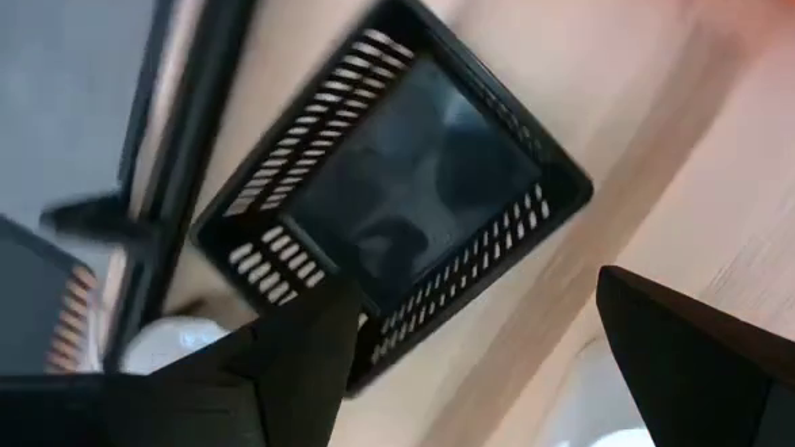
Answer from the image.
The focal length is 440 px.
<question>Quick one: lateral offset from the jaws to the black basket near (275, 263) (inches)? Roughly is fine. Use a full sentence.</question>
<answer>The side offset from the fingertips to the black basket near (275, 263) works out to 4 in left.</answer>
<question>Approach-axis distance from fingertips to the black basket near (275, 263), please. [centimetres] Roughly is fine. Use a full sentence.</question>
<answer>Looking down the gripper's axis, the fingertips are behind the black basket near (275, 263) by 12 cm.</answer>
